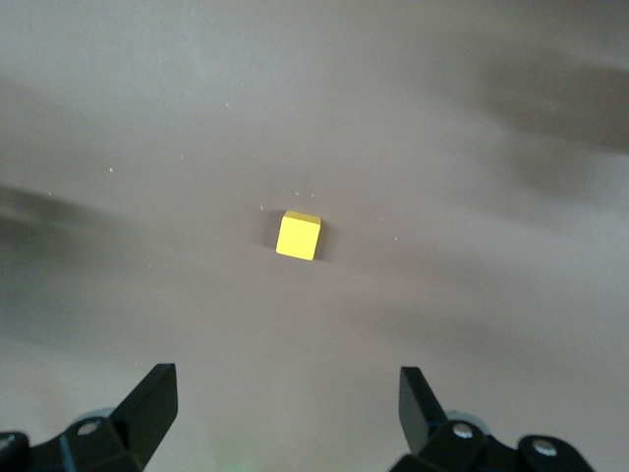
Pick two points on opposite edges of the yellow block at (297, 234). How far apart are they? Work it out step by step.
Physical size ~ 4.8 cm
Edge pixels: (280, 231), (317, 239)
Apparent size = sqrt((317 - 280)**2 + (239 - 231)**2) = 38 px
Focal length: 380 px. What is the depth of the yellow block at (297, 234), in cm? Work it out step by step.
Distance = focal length * physical size / apparent size = 380 * 4.8 / 38 = 48.0 cm
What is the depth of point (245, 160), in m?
0.516
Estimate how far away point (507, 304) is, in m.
0.546
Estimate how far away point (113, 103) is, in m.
0.507
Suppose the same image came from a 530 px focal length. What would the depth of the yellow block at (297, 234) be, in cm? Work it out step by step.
Distance = focal length * physical size / apparent size = 530 * 4.8 / 38 = 66.9 cm
